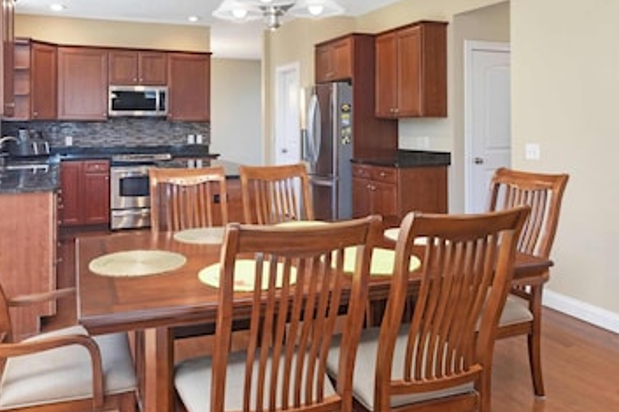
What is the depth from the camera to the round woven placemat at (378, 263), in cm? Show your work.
Edge pixels: (344, 260), (420, 264)
Actual size across the line of sight: about 28.2 cm
Size in pixels = sqrt((420 - 344)^2 + (264 - 260)^2) = 76 px
Focal length: about 530 px
Depth = focal length * actual size / size in pixels = 530 * 28.2 / 76 = 196.7 cm
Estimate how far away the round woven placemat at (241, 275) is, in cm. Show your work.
Edge pixels: (197, 275), (296, 275)
Actual size across the line of sight: about 34.1 cm
Size in pixels = 296 - 197 = 99 px
Depth = focal length * actual size / size in pixels = 530 * 34.1 / 99 = 182.6 cm
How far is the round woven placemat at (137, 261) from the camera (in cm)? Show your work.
Edge pixels: (88, 267), (186, 259)
Actual size across the line of sight: about 37.2 cm
Size in pixels = sqrt((186 - 88)^2 + (267 - 259)^2) = 98 px
Depth = focal length * actual size / size in pixels = 530 * 37.2 / 98 = 201.2 cm
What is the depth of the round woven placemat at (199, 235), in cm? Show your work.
Edge pixels: (173, 235), (224, 235)
Actual size across the line of sight: about 23.9 cm
Size in pixels = 224 - 173 = 51 px
Depth = focal length * actual size / size in pixels = 530 * 23.9 / 51 = 248.4 cm
